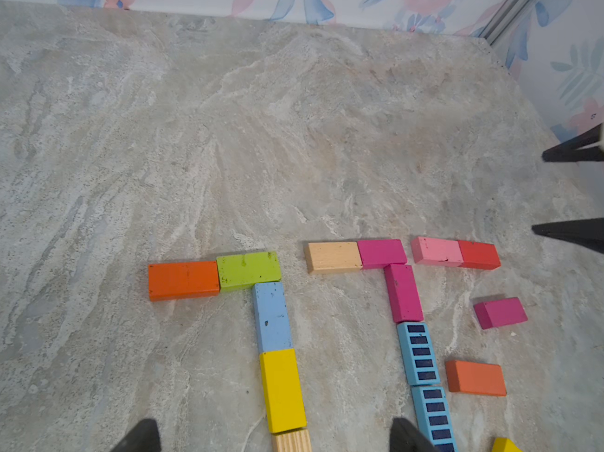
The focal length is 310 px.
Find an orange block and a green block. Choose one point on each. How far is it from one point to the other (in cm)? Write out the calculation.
Orange block: at (178, 280), depth: about 28.0 cm
Green block: at (243, 270), depth: about 29.9 cm
Gap in the image plane: about 5.7 cm
Depth gap = 29.9 - 28.0 = 1.9 cm
Total distance = sqrt(gap in the image plane^2 + depth gap^2) = sqrt(5.7^2 + 1.9^2) = 6.0 cm
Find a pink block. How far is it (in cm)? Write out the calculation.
Pixel: (398, 273)
Opposite edges: (397, 264), (409, 320)
Size in pixels = sqrt((409 - 397)^2 + (320 - 264)^2) = 57 px
True size: about 5.9 cm
Depth = focal length * true size / size in pixels = 310 * 5.9 / 57 = 32.1 cm
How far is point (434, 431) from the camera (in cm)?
29.1
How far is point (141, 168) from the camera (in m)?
0.330
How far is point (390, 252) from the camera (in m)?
0.355
